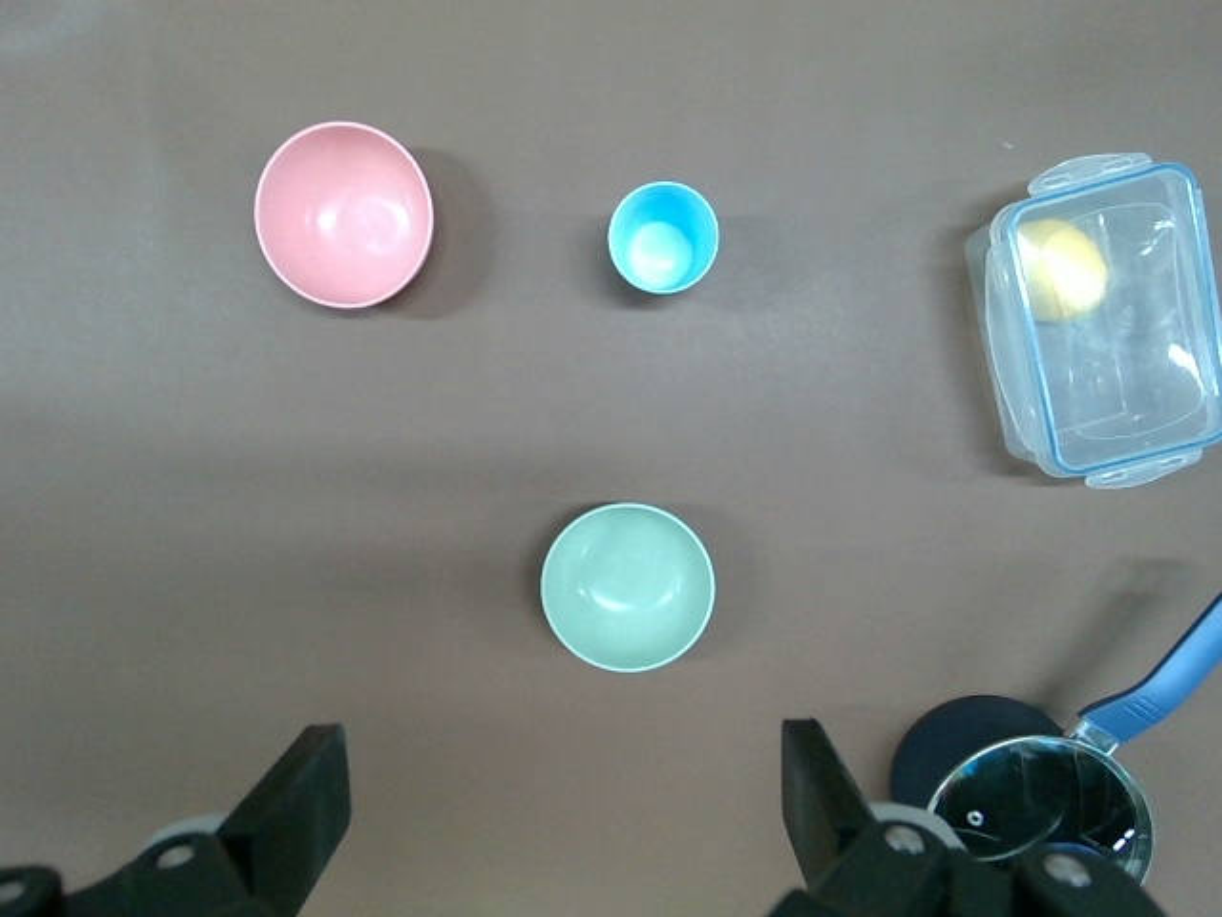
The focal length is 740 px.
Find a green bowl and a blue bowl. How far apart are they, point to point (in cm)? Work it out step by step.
Green bowl: pixel (625, 591), depth ≈ 62.1 cm
Blue bowl: pixel (663, 237), depth ≈ 58.8 cm
Offset across the image ≈ 28.8 cm
Depth offset = 62.1 - 58.8 = 3.3 cm
Straight-line distance = sqrt(offset across the image^2 + depth offset^2) = sqrt(28.8^2 + 3.3^2) = 29.0 cm
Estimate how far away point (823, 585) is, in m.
0.619
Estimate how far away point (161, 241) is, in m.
0.604
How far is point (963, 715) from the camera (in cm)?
60.3
